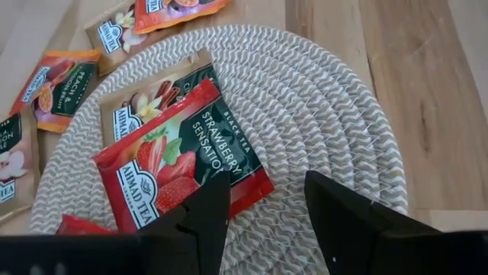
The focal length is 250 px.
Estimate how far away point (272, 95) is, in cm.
12.8
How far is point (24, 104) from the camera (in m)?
0.181
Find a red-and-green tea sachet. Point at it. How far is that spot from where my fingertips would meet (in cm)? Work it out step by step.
Where the fingertips would meet: at (272, 180), depth ≈ 10.9 cm
Red-and-green tea sachet: at (191, 144), depth ≈ 11.9 cm
Forward = object depth − fingertip depth = 11.9 − 10.9 = 1.0 cm
Right of the fingertips ≈ -3.8 cm
Down from the fingertips ≈ -1.5 cm
Straight-line distance = √(forward² + right² + down²) = √(1.0² + (-3.8)² + (-1.5)²) = 4.2 cm
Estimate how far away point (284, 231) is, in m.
0.105
